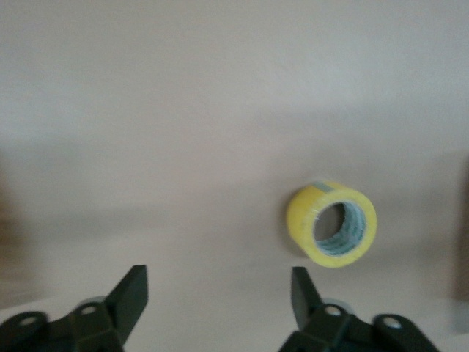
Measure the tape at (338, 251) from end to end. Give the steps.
True size ≈ 12.2 cm
Edge pixels: (300, 189), (364, 253)
Size in the image = sqrt((364 - 300)^2 + (253 - 189)^2) = 91 px
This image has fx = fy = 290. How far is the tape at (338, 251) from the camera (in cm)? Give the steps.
Depth = focal length * true size / size in the image = 290 * 12.2 / 91 = 38.9 cm
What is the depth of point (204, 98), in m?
0.345
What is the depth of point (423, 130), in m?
0.414
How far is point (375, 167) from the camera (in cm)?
41.1
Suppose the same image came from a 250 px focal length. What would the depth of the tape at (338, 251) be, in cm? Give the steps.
Depth = focal length * true size / size in the image = 250 * 12.2 / 91 = 33.5 cm
